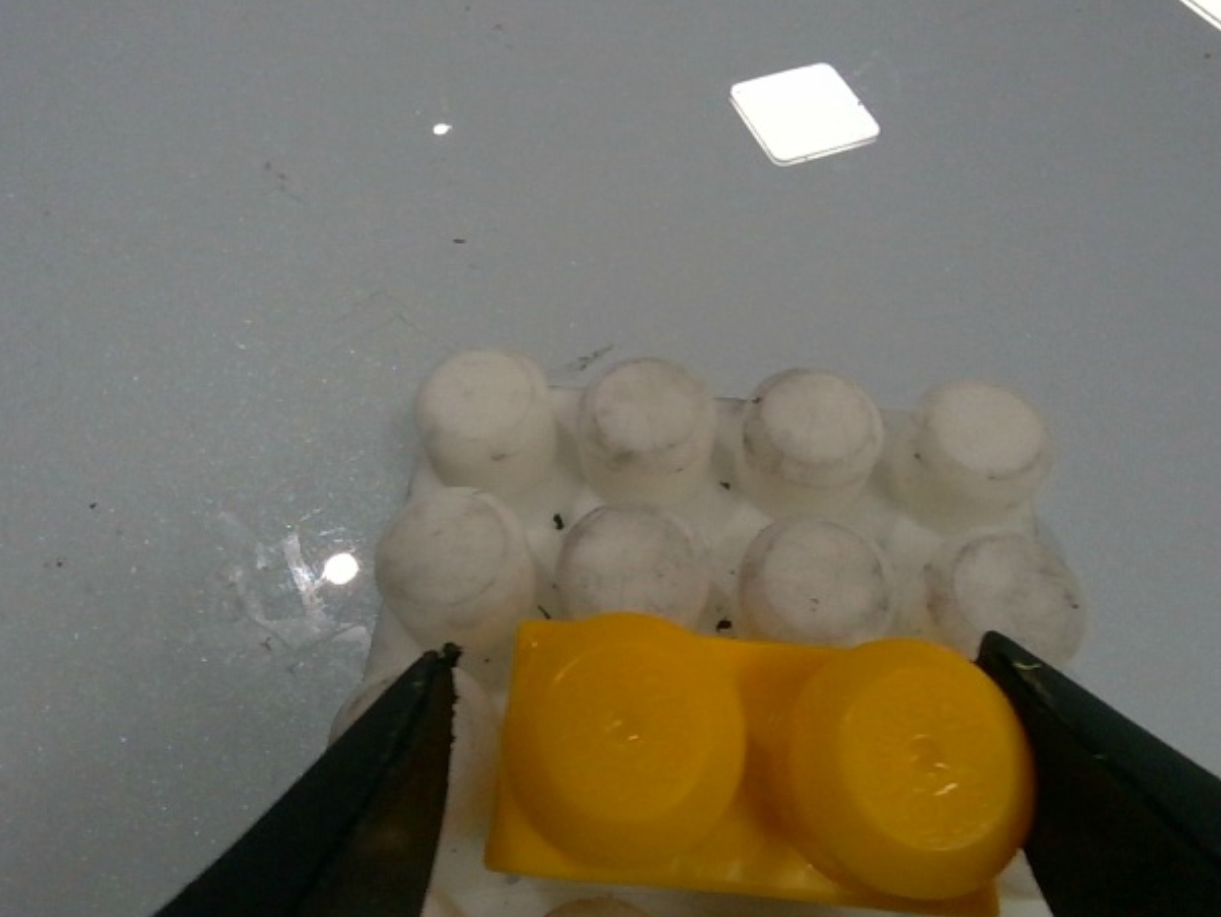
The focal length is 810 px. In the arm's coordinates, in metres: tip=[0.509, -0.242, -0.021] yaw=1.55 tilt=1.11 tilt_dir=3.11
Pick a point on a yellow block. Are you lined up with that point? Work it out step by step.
Yellow block: pixel (759, 761)
Going straight down, the gripper lands at: (689, 641)
Error right in the picture ≈ 0.007 m
Error up in the picture ≈ -0.016 m
Picture right, in the arm's axes = (cos(yaw), sin(yaw)) = (cos(1.55), sin(1.55)) = (0.021, 1.000)
Picture up, in the arm's axes = (-sin(yaw), cos(yaw)) = (-1.000, 0.021)
Move = error right · picture right + error up · picture up = 0.007 · (0.021, 1.000) + (-0.016) · (-1.000, 0.021) = (0.016, 0.007) m
Goal = tip + move = (0.509, -0.242) + (0.016, 0.007) = (0.525, -0.235) m
Length of the move = √(0.016² + 0.007²) = 0.017 m
Lined up (within 0.02 m)? 0.017 < 0.02, so yes
